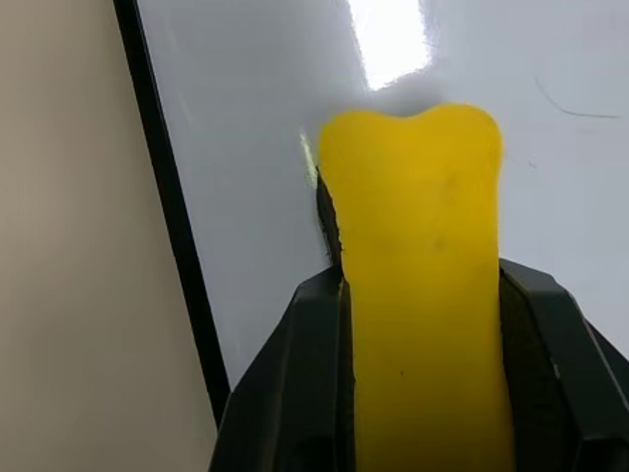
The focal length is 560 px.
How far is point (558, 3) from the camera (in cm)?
11.7
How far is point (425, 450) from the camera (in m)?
0.08
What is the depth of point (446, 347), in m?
0.09
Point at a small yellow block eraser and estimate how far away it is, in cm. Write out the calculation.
Position in the image: (411, 183)
Edges: (352, 314), (498, 304)
Apparent size = √((498 − 352)² + (314 − 304)²) = 146 px
True size ≈ 2.3 cm
Distance = focal length × true size ÷ apparent size = 560 × 2.3 ÷ 146 = 8.8 cm
